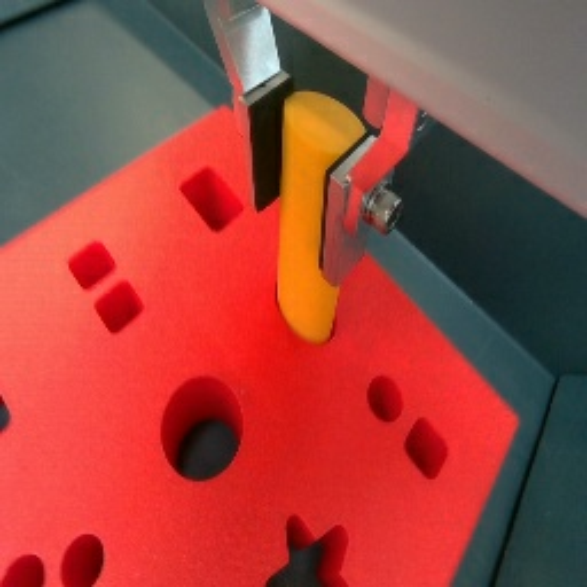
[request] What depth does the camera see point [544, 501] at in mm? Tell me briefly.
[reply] Point [544, 501] appears at a camera distance of 208 mm.
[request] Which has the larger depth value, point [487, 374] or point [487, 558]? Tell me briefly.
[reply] Of point [487, 374] and point [487, 558], the more remote from the camera is point [487, 374].
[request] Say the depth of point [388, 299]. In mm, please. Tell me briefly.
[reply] From where the picture was taken, point [388, 299] is about 201 mm away.
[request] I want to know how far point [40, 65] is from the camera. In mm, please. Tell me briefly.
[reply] Point [40, 65] lies at roughly 307 mm from the camera.
